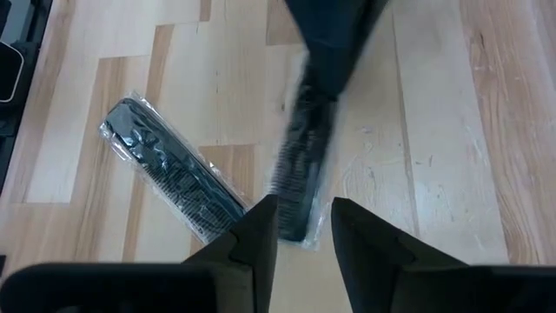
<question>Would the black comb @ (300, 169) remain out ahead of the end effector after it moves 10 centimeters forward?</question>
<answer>No</answer>
